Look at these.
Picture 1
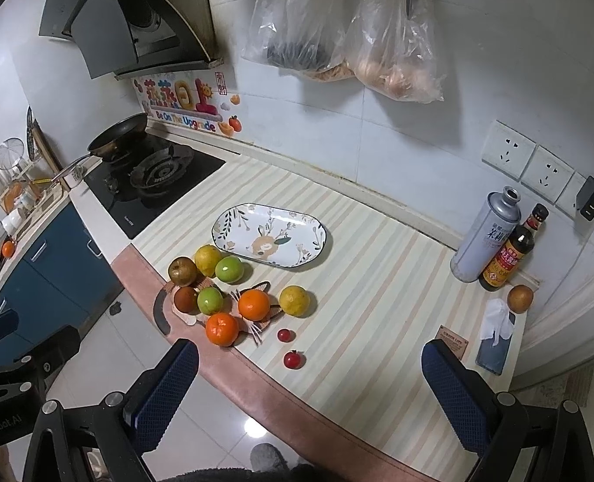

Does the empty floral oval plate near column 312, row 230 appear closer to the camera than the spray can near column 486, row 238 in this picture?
Nope
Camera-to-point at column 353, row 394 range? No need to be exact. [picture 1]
Approx. 407mm
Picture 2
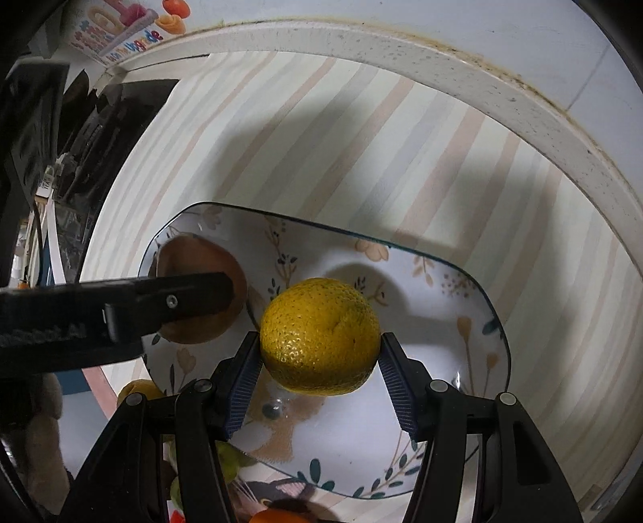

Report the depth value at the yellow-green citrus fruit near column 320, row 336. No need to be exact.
Approx. 93mm
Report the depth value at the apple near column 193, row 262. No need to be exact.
Approx. 115mm
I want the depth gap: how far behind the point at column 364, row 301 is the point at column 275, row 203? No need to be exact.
Approx. 63mm
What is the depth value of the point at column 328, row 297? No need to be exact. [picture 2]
Approx. 101mm
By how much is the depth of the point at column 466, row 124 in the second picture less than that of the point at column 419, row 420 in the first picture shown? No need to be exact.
218mm
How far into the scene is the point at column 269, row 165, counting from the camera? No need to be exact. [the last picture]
Approx. 178mm
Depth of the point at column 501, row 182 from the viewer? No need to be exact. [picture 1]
Approx. 405mm
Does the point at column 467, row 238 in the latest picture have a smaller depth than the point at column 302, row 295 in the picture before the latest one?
Yep
